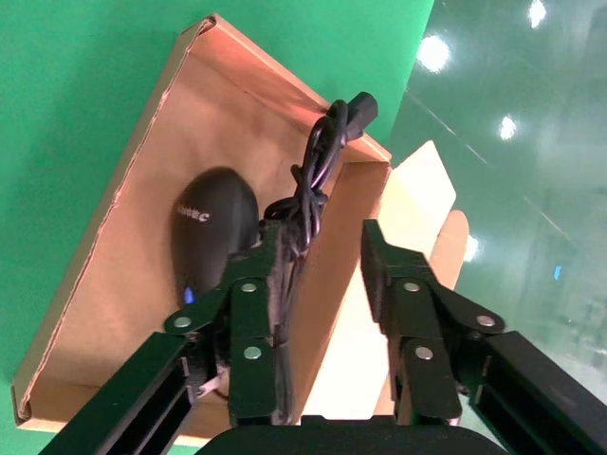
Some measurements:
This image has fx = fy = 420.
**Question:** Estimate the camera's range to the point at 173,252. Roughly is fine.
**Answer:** 268 mm

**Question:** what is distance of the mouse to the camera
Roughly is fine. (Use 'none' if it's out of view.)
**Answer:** 260 mm

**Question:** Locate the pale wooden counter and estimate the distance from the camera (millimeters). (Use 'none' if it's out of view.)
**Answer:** none

